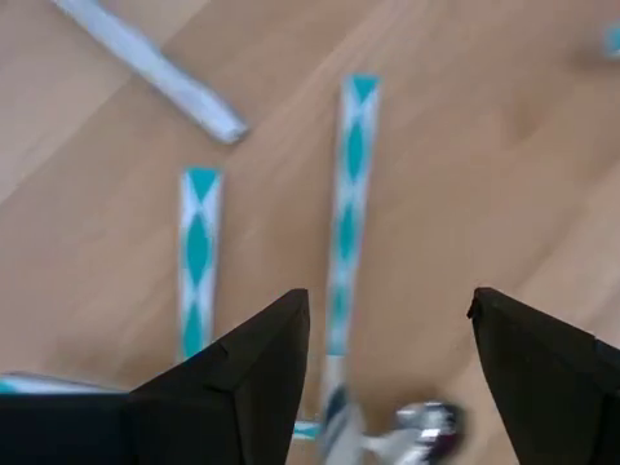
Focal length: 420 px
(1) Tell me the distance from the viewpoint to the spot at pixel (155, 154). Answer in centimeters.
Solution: 17.1 cm
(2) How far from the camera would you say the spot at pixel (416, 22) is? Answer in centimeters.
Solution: 17.9 cm
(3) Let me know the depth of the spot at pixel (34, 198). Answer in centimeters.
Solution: 16.6 cm
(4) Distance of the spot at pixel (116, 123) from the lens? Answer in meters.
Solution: 0.168 m
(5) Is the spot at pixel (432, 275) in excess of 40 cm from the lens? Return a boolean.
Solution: false
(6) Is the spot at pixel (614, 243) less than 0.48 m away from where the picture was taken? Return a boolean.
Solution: true
